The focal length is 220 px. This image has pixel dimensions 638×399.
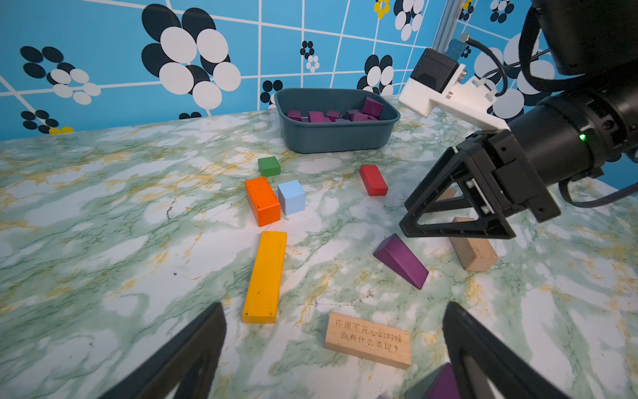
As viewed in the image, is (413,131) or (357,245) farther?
(413,131)

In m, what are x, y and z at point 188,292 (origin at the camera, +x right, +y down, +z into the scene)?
(-0.141, 0.098, 0.223)

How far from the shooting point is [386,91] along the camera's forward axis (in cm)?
77.0

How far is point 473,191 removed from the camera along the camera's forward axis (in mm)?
187

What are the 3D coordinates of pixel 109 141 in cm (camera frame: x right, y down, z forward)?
(-38.0, -7.3, 38.3)

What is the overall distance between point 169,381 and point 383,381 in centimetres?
18.5

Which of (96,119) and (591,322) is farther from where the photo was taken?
(96,119)

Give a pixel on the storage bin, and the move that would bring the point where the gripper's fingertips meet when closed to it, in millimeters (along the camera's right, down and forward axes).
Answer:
[334, 137], offset (9, -136, 318)

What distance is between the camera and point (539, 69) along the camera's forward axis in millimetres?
586

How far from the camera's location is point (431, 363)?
0.666ft

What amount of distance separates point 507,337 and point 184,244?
36.0 cm

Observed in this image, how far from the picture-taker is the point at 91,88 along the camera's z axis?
1.252 ft

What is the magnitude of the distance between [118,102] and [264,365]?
1.611 ft

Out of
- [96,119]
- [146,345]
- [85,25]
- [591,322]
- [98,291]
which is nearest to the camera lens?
[146,345]

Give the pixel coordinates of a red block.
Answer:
(373,180)

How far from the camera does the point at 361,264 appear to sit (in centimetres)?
26.9

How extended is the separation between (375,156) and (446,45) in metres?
0.58

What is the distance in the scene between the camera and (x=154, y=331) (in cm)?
19.6

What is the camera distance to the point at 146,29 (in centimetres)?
38.0
